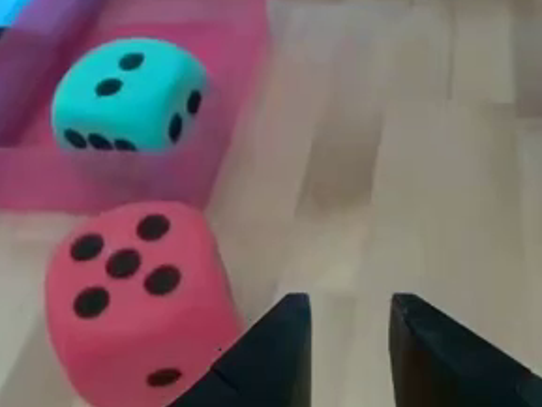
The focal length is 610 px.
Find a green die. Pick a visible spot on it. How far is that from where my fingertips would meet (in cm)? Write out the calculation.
Where the fingertips would meet: at (343, 319), depth ≈ 11.0 cm
Green die: at (128, 89), depth ≈ 36.4 cm
Ahead = object depth − fingertip depth = 36.4 − 11.0 = 25.4 cm
Right of the fingertips ≈ -10.5 cm
Down from the fingertips ≈ -9.4 cm
Total distance = √(ahead² + right² + down²) = √(25.4² + (-10.5)² + (-9.4)²) = 29.0 cm
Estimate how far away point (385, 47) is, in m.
0.481
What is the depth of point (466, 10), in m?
0.496
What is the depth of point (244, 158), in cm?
42.8
